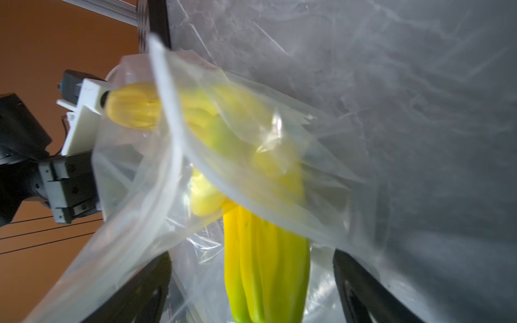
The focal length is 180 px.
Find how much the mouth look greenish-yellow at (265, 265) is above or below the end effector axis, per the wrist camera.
down 0.2 in
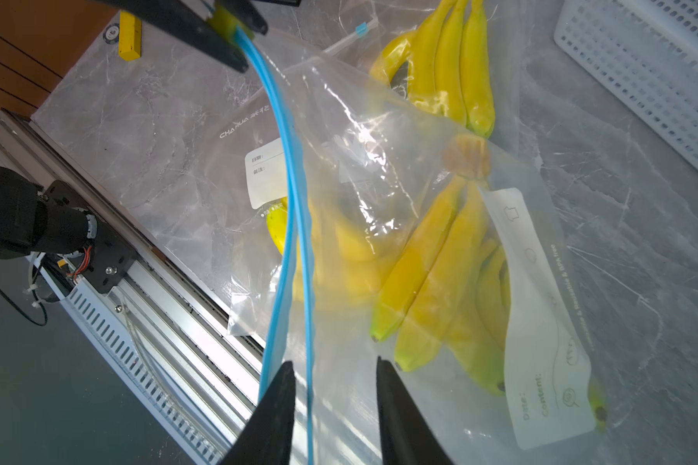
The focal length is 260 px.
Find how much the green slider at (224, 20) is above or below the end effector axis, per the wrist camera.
up 4.2 in
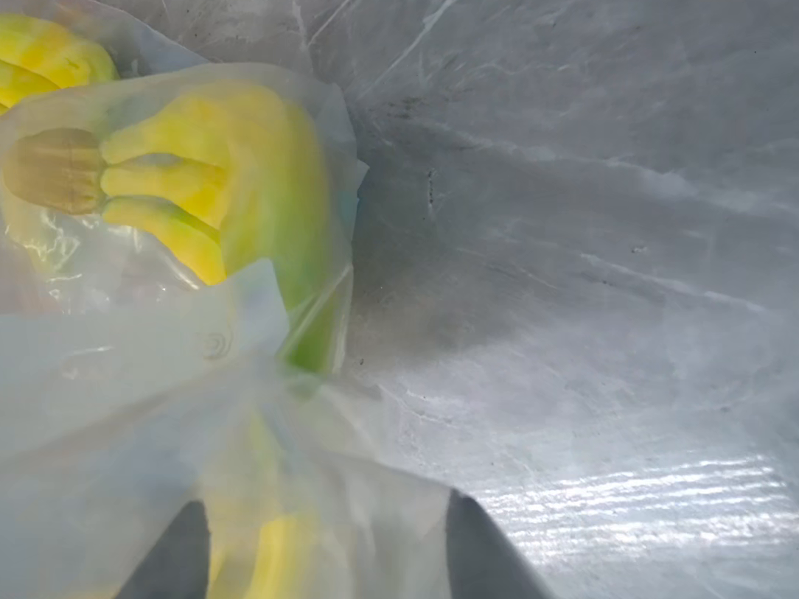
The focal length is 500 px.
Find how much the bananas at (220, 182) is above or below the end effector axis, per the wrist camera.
up 1.2 in
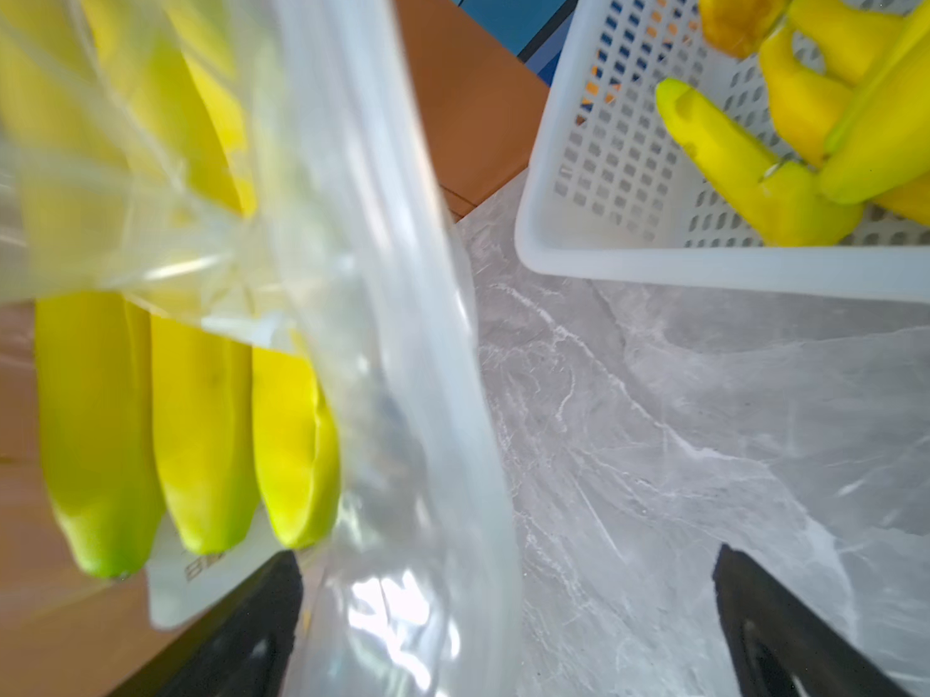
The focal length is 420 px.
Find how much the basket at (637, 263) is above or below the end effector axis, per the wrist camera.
up 1.3 in
